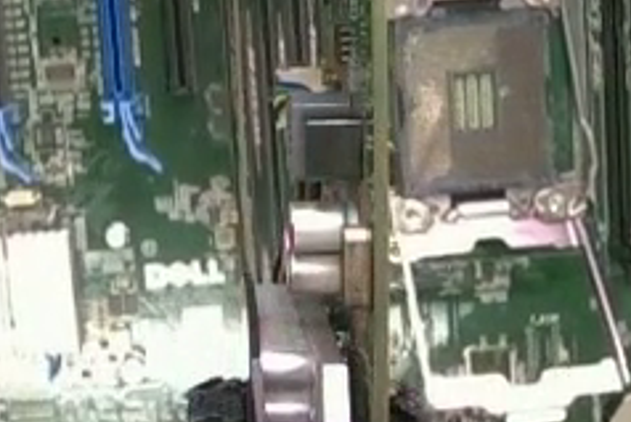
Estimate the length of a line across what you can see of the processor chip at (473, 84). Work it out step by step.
Actual size ≈ 5.9 cm
Endpoints: (473, 11), (473, 192)
Size in pixels = 192 - 11 = 181 px
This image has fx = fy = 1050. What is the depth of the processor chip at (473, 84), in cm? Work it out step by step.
Distance from the camera = focal length · actual size / size in pixels = 1050 · 5.9 / 181 = 34.2 cm
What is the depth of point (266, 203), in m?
0.34
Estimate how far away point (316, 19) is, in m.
0.34
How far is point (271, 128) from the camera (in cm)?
33.8
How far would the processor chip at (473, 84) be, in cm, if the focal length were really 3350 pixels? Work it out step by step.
Distance from the camera = focal length · actual size / size in pixels = 3350 · 5.9 / 181 = 109.2 cm
